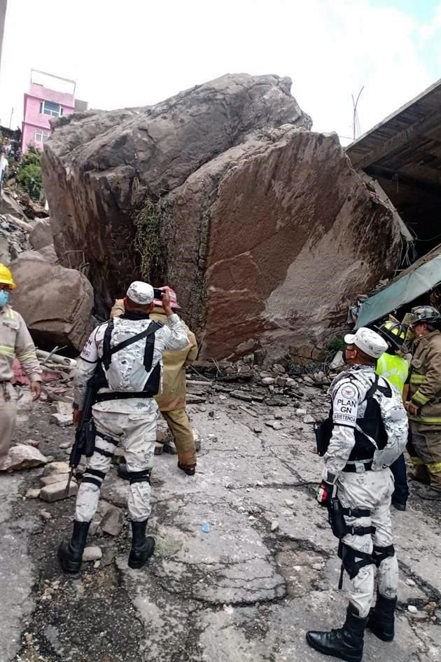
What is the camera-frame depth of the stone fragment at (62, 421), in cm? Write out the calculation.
Opposite edges: (50, 419), (72, 421)
Real size across the line of sight: about 23.6 cm
Size in the image = sqrt((72 - 50)^2 + (421 - 419)^2) = 22 px
Focal length: about 440 px
Depth = focal length * real size / size in the image = 440 * 23.6 / 22 = 472.0 cm
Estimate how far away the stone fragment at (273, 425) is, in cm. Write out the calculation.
Opposite edges: (265, 425), (283, 425)
Real size across the line of sight: about 22.9 cm
Size in the image = 283 - 265 = 18 px
Depth = focal length * real size / size in the image = 440 * 22.9 / 18 = 559.8 cm
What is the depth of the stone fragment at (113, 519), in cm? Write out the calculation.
Opposite edges: (118, 507), (107, 535)
Real size across the line of sight: about 20.1 cm
Size in the image = sqrt((118 - 107)^2 + (535 - 507)^2) = 30 px
Depth = focal length * real size / size in the image = 440 * 20.1 / 30 = 294.8 cm
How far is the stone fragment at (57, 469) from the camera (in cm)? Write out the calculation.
Opposite edges: (43, 470), (68, 466)
Real size across the line of sight: about 20.8 cm
Size in the image = sqrt((68 - 43)^2 + (470 - 466)^2) = 25 px
Depth = focal length * real size / size in the image = 440 * 20.8 / 25 = 366.1 cm
